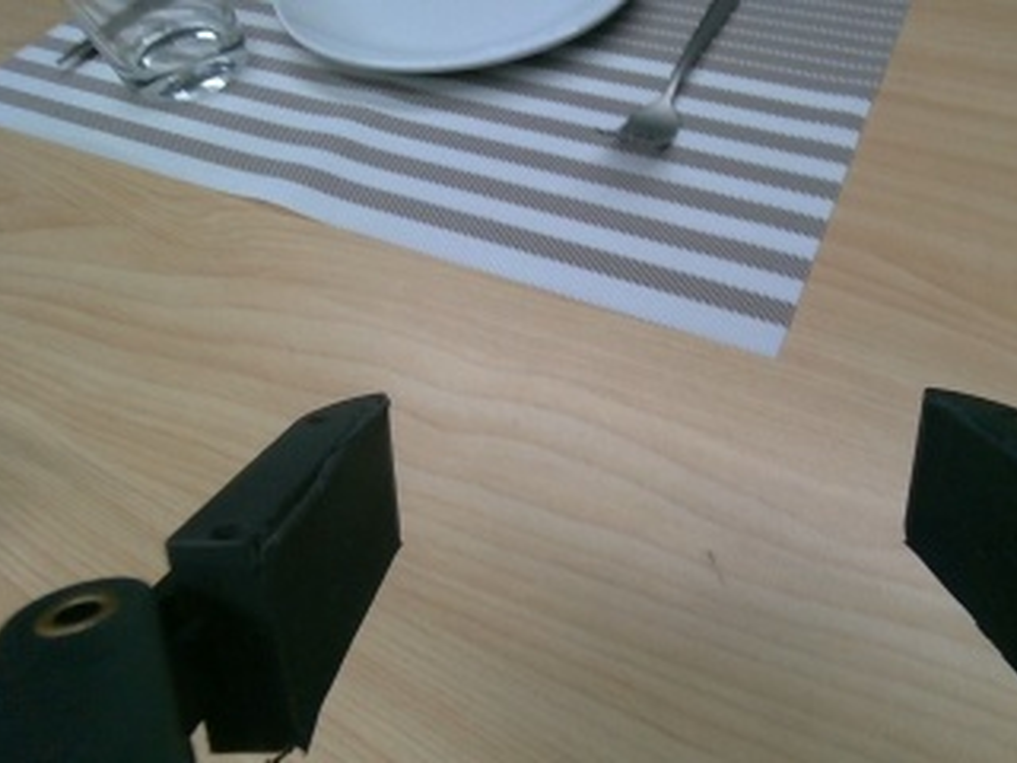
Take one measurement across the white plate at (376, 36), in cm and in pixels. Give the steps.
True size: about 14.1 cm
Edges: (293, 36), (573, 36)
Size in the image = 573 - 293 = 280 px
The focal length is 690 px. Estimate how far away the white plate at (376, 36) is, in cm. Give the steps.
Distance = focal length * true size / size in the image = 690 * 14.1 / 280 = 34.7 cm
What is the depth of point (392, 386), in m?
0.238
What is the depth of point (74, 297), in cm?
27.4
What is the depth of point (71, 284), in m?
0.279
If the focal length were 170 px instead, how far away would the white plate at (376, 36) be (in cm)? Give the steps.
Distance = focal length * true size / size in the image = 170 * 14.1 / 280 = 8.6 cm
